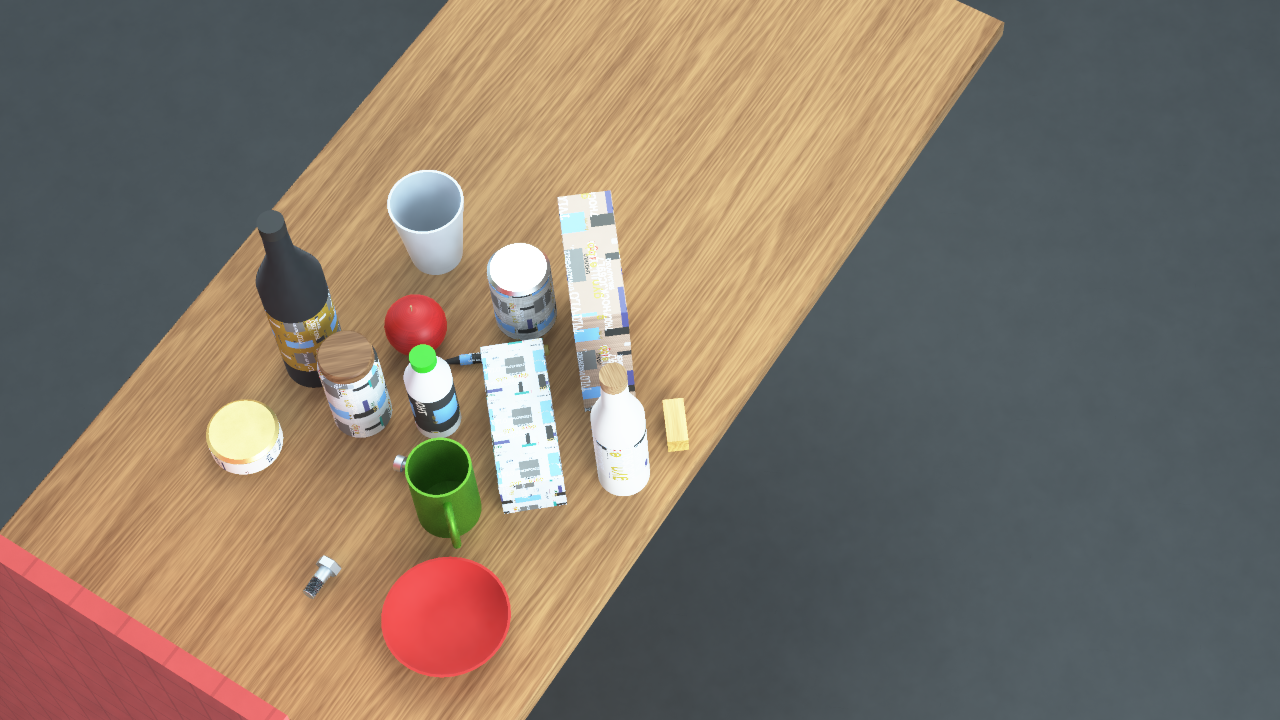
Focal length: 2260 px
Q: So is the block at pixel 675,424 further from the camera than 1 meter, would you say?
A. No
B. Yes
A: B. Yes
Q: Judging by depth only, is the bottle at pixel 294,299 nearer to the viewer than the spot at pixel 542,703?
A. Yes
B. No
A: A. Yes
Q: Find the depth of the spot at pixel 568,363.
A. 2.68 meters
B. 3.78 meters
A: A. 2.68 meters
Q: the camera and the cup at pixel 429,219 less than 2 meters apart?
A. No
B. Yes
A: A. No
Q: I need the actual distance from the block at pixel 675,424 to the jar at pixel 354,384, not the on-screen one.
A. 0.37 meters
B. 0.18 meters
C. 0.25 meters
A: A. 0.37 meters
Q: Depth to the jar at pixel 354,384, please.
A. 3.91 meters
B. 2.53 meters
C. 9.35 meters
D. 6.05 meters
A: B. 2.53 meters
